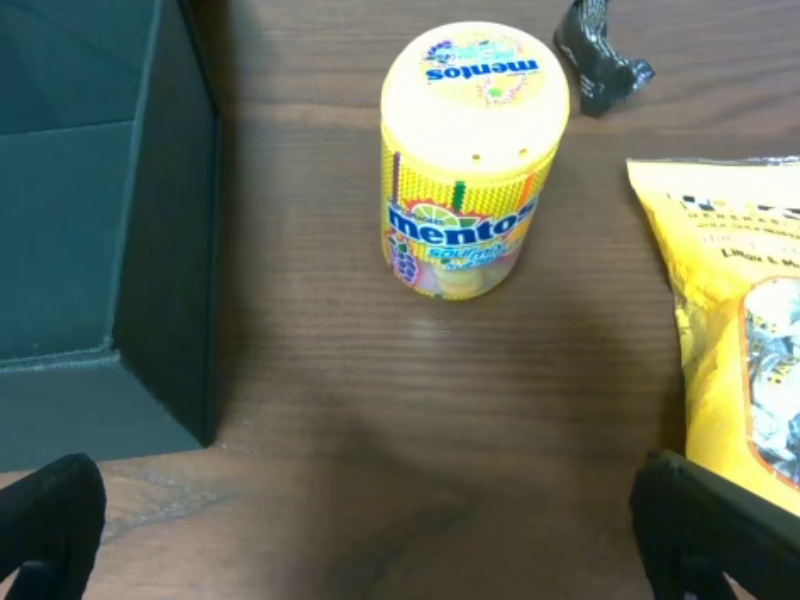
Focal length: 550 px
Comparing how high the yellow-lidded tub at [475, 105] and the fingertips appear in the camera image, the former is higher.
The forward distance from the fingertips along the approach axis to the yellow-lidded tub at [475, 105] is 3.4 in.
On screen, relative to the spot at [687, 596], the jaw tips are higher.
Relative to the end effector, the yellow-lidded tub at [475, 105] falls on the right.
